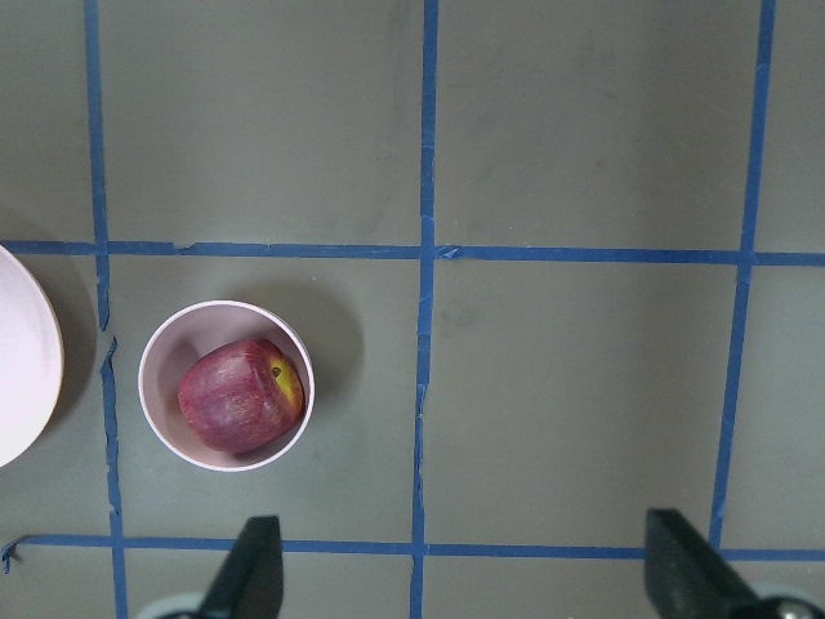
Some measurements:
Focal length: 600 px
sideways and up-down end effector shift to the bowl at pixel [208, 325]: left 168 millimeters and up 18 millimeters
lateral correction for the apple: left
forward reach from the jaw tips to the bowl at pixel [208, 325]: 285 millimeters
